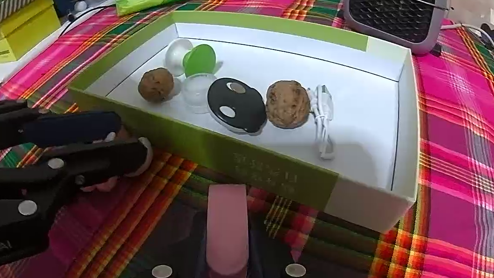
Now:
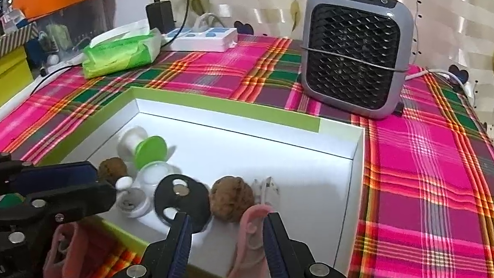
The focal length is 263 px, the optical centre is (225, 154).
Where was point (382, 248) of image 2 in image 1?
[435, 164]
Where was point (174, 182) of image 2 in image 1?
[227, 84]
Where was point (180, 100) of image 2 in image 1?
[224, 20]
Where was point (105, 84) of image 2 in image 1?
[140, 18]
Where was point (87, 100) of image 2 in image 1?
[122, 32]
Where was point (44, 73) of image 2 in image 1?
[72, 18]
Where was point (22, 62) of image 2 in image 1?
[49, 9]
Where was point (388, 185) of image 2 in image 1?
[434, 109]
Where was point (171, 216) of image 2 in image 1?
[228, 114]
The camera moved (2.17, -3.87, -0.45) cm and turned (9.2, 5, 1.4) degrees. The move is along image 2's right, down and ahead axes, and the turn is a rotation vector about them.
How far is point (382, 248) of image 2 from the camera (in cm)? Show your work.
In image 1: (435, 164)
Lens distortion: too large to triangulate
Depth ≈ 14.8 cm
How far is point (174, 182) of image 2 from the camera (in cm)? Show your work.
In image 1: (227, 84)
Lens distortion: small
With the camera's turn undone = (227, 84) rotated by (-9.2, -5, -1.4) degrees = (203, 128)
Disparity in y = 128 - 182 = -54 px
Pixels from centre = 128 - 154 = -26 px
Depth = (focal length * move down - pixels from centre * move ahead) / disparity = (263 * (-3.87) - (-26) * (-0.45)) / (-54) = (-1017.81 - 11.7) / (-54) = -1029.51 / (-54) = 19.1 cm
